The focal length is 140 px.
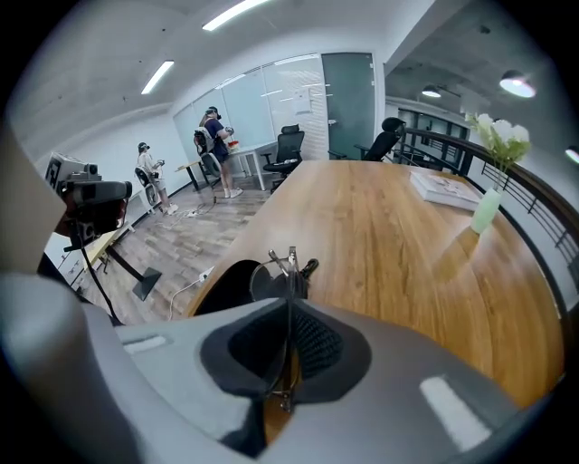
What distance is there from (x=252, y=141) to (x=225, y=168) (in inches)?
47.30

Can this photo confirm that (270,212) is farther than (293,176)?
No

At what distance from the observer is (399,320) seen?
14.0 cm

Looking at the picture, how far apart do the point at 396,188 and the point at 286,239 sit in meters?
0.42

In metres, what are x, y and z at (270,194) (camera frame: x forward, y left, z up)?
(2.360, 0.372, 0.664)

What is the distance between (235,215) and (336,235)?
1924 millimetres

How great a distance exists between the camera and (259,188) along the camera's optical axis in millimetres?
2659

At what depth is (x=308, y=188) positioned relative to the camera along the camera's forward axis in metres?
0.47

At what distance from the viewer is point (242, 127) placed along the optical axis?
264.5cm

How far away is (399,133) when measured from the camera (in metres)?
0.97

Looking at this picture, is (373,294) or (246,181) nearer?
(373,294)

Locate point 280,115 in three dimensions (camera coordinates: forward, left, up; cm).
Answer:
(230.6, 20.8, 238.8)

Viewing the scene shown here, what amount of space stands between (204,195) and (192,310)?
3443mm

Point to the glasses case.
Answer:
(226, 283)

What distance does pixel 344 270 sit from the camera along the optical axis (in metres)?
0.22

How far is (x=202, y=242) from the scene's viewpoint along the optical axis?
1571 millimetres

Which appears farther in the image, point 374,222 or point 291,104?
point 291,104

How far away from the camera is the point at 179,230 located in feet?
6.19
